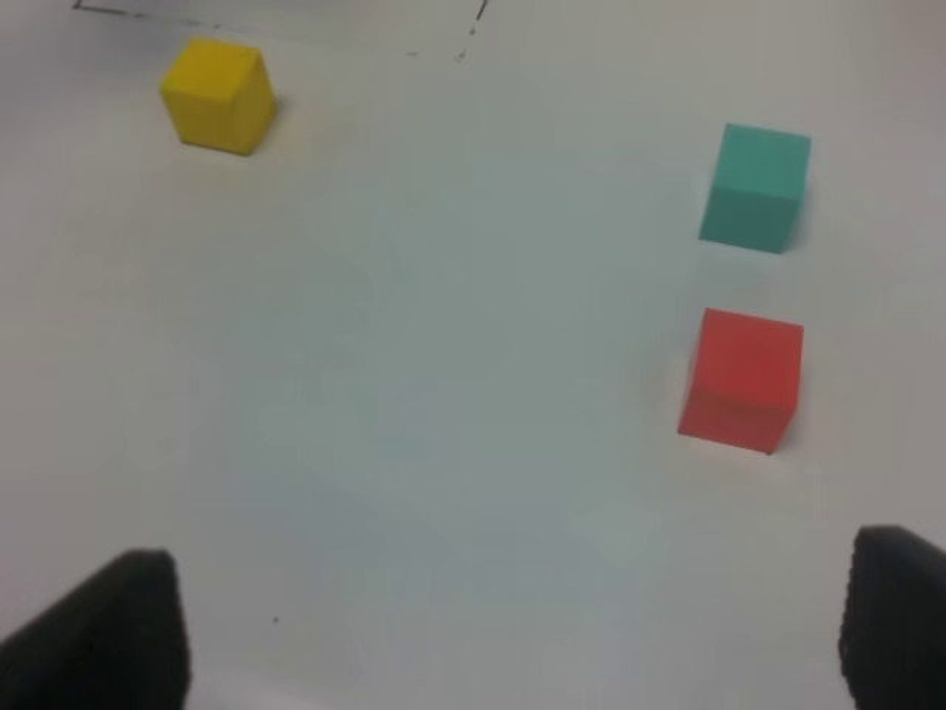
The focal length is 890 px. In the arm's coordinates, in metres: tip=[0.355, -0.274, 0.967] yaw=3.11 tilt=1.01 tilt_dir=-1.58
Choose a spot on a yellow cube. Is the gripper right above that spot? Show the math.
Yellow cube: at (215, 89)
Going straight down, the gripper lands: below the picture
Gap right in the picture ≈ -0.134 m
Gap up in the picture ≈ 0.326 m
Picture right, in the arm's axes = (cos(yaw), sin(yaw)) = (cos(3.11), sin(3.11)) = (-1.000, 0.032)
Picture up, in the arm's axes = (-sin(yaw), cos(yaw)) = (-0.032, -1.000)
Move = gap right × picture right + gap up × picture up = -0.134 × (-1.000, 0.032) + 0.326 × (-0.032, -1.000) = (0.124, -0.330) m
Target = tip + move = (0.355, -0.274) + (0.124, -0.330) = (0.479, -0.604) m
Length of the move = √(0.124² + (-0.330)²) = 0.353 m
Lined up (within 0.02 m)? 0.353 ≥ 0.02, so no
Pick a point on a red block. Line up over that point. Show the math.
Red block: at (747, 370)
Going straight down, the gripper lands: below the picture
Gap right in the picture ≈ 0.100 m
Gap up in the picture ≈ 0.155 m
Picture right, in the arm's axes = (cos(yaw), sin(yaw)) = (cos(3.11), sin(3.11)) = (-1.000, 0.032)
Picture up, in the arm's axes = (-sin(yaw), cos(yaw)) = (-0.032, -1.000)
Move = gap right × picture right + gap up × picture up = 0.100 × (-1.000, 0.032) + 0.155 × (-0.032, -1.000) = (-0.105, -0.152) m
Target = tip + move = (0.355, -0.274) + (-0.105, -0.152) = (0.250, -0.426) m
Length of the move = √((-0.105)² + (-0.152)²) = 0.185 m
Lined up already (within 0.02 m)? 0.185 ≥ 0.02, so no
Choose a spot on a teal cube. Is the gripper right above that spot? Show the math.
Teal cube: at (757, 195)
Going straight down, the gripper lands: below the picture
Gap right in the picture ≈ 0.122 m
Gap up in the picture ≈ 0.251 m
Picture right, in the arm's axes = (cos(yaw), sin(yaw)) = (cos(3.11), sin(3.11)) = (-1.000, 0.032)
Picture up, in the arm's axes = (-sin(yaw), cos(yaw)) = (-0.032, -1.000)
Move = gap right × picture right + gap up × picture up = 0.122 × (-1.000, 0.032) + 0.251 × (-0.032, -1.000) = (-0.130, -0.247) m
Target = tip + move = (0.355, -0.274) + (-0.130, -0.247) = (0.225, -0.521) m
Length of the move = √((-0.130)² + (-0.247)²) = 0.279 m
Lined up (within 0.02 m)? 0.279 ≥ 0.02, so no
